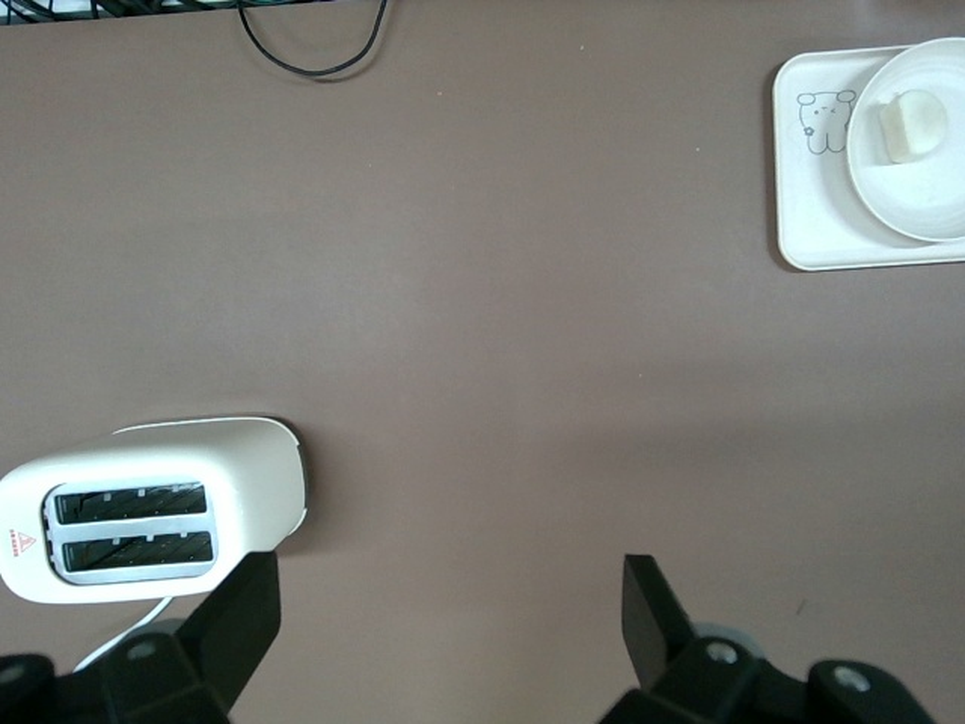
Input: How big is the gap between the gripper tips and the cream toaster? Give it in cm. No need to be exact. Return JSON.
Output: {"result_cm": 44}
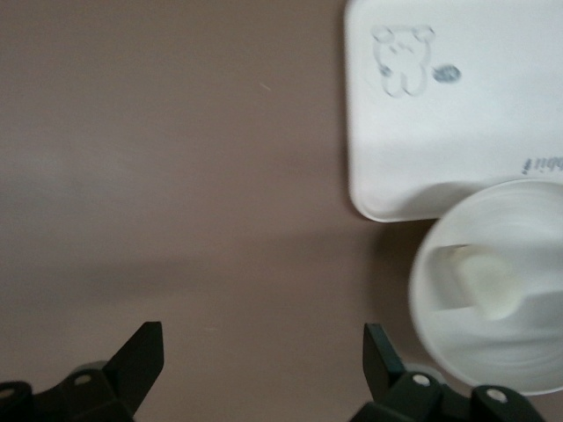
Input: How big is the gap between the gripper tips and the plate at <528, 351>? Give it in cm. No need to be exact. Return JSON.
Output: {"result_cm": 35}
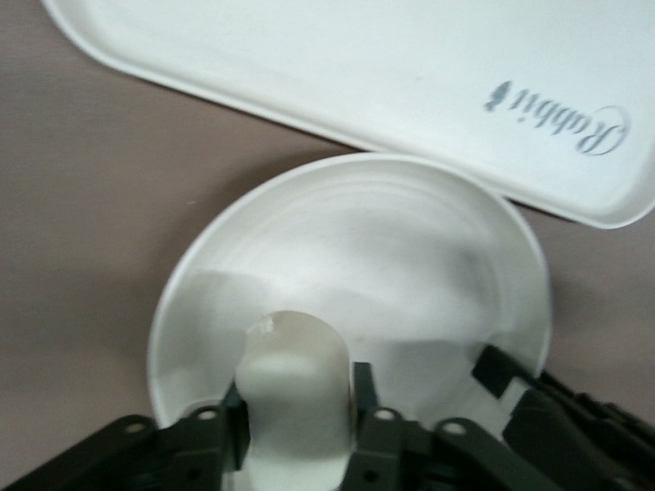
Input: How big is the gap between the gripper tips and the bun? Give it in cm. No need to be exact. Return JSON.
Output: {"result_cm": 4}
